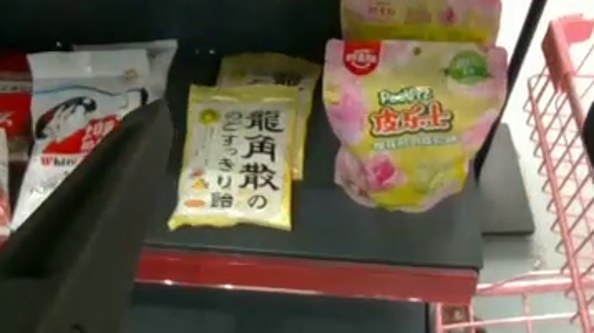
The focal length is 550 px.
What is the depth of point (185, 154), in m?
0.621
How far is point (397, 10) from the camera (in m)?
0.565
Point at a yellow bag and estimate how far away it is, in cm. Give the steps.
Position in the image: (233, 189)
Opposite edges: (184, 155), (288, 162)
Span in the image = sqrt((288 - 184)^2 + (162 - 155)^2) = 104 px
True span: about 11.9 cm
Depth = focal length * true span / span in the image = 550 * 11.9 / 104 = 62.9 cm
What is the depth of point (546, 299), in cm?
105.6
